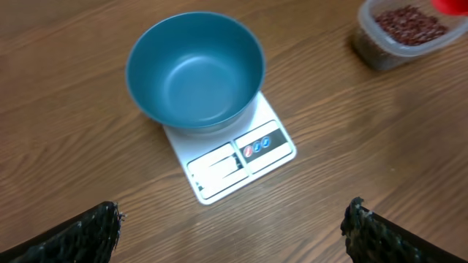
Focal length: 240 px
The straight-line distance between the gripper tips and the scale seen at (x=241, y=156) is 23.4 cm.
The lateral and vertical move bringing the gripper in line with the empty teal bowl seen at (x=194, y=69) is 6.0 cm left and 0.0 cm up.
